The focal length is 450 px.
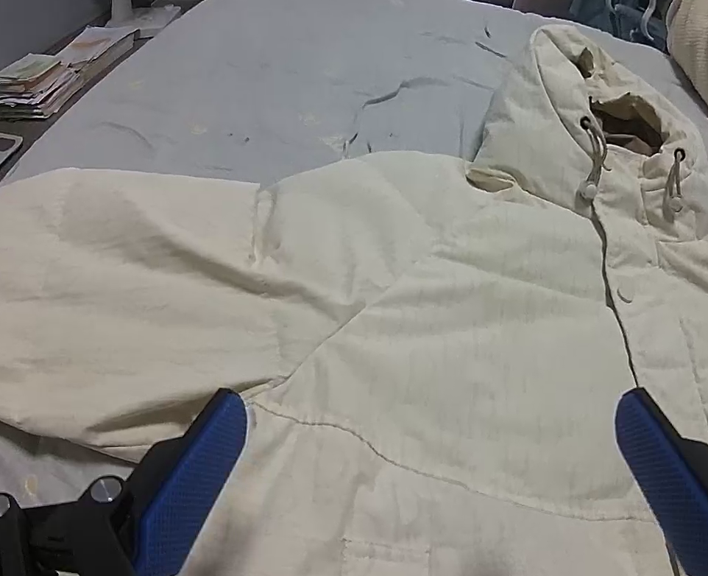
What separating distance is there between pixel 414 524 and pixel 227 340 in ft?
0.43

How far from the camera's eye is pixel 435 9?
0.75m

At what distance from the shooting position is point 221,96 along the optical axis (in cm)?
45.6

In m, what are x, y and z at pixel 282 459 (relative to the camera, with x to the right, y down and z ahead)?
(-0.034, 0.076, 0.194)

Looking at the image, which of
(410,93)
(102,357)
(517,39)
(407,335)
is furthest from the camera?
(517,39)

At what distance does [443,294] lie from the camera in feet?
0.92

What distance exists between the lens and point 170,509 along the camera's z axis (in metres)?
0.07

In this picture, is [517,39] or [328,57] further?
[517,39]

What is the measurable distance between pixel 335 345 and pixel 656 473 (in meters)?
0.18

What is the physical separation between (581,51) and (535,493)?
44.0cm

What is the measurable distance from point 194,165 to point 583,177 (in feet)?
1.11

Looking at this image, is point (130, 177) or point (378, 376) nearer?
point (378, 376)

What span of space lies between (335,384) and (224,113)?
0.33 m

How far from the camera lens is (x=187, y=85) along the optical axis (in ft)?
1.53

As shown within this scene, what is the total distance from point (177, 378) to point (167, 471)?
0.14 metres

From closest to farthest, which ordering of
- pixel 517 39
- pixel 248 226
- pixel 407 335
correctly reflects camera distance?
pixel 407 335 < pixel 248 226 < pixel 517 39

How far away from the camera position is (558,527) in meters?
0.19

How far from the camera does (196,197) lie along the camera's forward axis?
0.30 meters

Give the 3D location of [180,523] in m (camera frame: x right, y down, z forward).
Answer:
(-0.036, 0.046, 0.077)

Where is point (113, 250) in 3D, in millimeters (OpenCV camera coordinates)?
(-152, -21, 256)

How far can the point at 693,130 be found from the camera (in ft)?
1.19

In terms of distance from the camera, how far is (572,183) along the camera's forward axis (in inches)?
13.49

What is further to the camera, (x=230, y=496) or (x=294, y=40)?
(x=294, y=40)
